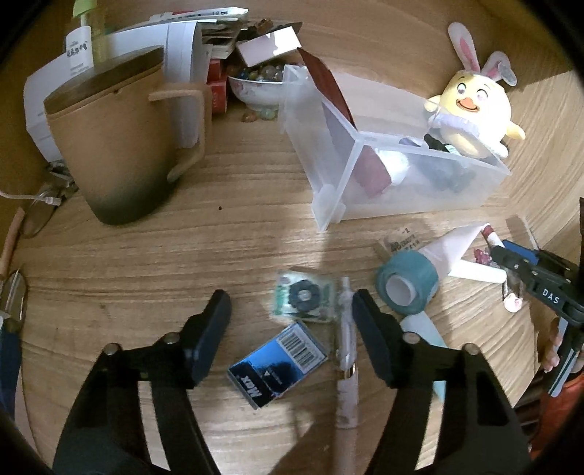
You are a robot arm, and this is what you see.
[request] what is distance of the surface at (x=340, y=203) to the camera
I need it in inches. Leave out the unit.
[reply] 5.9
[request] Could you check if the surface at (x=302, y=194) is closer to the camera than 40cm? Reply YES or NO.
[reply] YES
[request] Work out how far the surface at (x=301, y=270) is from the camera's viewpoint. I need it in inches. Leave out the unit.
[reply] 5.7
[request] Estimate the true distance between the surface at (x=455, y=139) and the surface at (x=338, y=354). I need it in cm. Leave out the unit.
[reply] 40.0
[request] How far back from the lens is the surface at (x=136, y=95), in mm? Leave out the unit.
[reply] 82
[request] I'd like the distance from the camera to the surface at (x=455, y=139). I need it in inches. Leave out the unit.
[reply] 11.5
